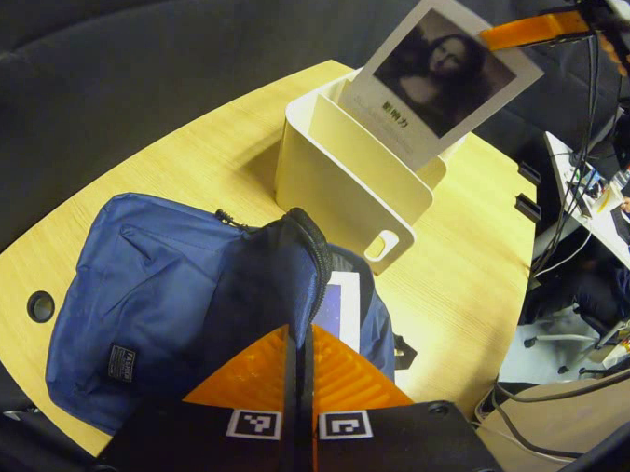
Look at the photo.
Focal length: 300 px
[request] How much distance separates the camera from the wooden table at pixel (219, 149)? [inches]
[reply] 20.4 in
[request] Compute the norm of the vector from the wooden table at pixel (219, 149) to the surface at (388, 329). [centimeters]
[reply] 45.1 cm
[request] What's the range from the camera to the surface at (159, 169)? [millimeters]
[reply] 460 mm
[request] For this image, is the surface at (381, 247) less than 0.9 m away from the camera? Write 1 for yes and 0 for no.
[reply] 1
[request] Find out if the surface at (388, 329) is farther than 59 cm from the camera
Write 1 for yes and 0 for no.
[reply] 0
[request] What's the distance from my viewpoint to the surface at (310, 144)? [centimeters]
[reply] 34.0 cm
